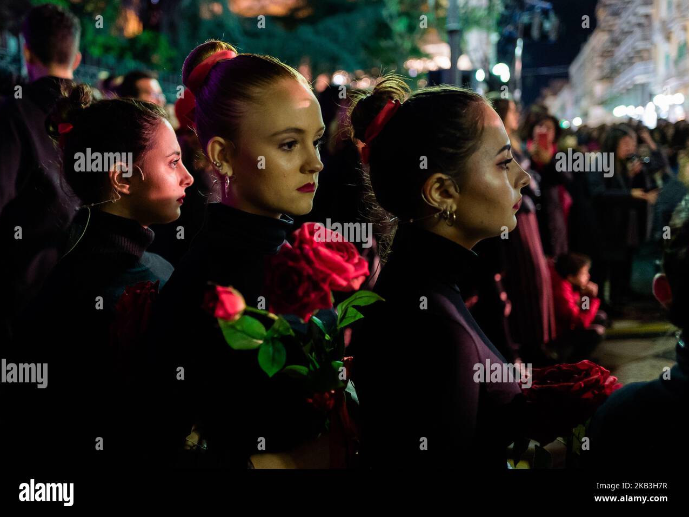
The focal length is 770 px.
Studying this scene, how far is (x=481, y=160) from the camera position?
1776 mm

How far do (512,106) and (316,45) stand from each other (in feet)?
62.0

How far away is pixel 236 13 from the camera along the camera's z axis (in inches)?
877

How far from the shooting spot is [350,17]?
76.5 feet

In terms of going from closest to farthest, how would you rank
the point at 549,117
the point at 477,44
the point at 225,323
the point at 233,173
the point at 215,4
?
the point at 225,323 < the point at 233,173 < the point at 549,117 < the point at 215,4 < the point at 477,44

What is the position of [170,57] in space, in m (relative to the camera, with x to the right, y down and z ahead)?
(-3.78, -4.37, 16.68)

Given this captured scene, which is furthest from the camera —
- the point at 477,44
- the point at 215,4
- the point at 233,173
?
the point at 477,44

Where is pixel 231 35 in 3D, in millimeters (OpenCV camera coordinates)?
(-2542, -5016, 17277)

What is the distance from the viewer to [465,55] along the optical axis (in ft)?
102

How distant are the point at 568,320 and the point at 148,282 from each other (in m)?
4.13

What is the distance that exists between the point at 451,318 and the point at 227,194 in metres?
0.65

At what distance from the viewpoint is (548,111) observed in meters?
6.71

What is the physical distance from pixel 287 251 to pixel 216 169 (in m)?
0.46

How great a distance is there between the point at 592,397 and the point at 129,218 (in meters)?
1.41

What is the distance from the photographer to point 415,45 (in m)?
24.4

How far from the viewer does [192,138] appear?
349cm

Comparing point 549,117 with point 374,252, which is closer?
point 374,252

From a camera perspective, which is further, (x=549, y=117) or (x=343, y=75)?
(x=343, y=75)

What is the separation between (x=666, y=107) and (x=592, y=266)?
2023 centimetres

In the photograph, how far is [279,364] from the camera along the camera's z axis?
5.19 ft

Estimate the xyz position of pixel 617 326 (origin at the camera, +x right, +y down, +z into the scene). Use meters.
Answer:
(2.33, 0.58, 6.56)

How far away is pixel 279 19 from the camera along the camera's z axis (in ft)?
77.7

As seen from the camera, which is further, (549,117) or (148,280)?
(549,117)
